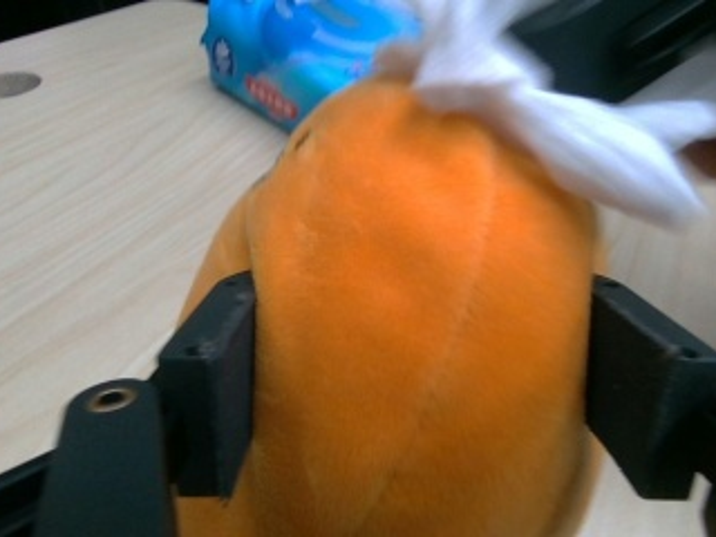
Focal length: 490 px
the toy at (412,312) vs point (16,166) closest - the toy at (412,312)
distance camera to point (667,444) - 69mm
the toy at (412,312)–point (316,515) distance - 36mm
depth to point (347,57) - 300mm
